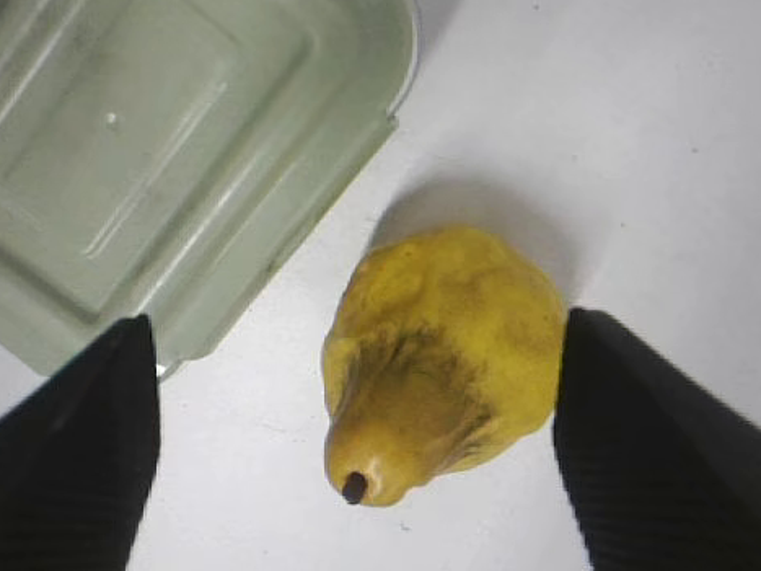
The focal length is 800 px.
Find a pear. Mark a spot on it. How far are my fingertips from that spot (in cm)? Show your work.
Where the fingertips would meet: at (356, 371), depth ≈ 12.1 cm
Pear: at (445, 361), depth ≈ 20.2 cm
Forward = object depth - fingertip depth = 20.2 - 12.1 = 8.1 cm
Right of the fingertips ≈ 2.2 cm
Down from the fingertips ≈ 1.4 cm
Straight-line distance = √(forward² + right² + down²) = √(8.1² + 2.2² + 1.4²) = 8.5 cm
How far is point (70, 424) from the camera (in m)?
0.088
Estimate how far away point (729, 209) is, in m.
0.252
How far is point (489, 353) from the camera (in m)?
0.206
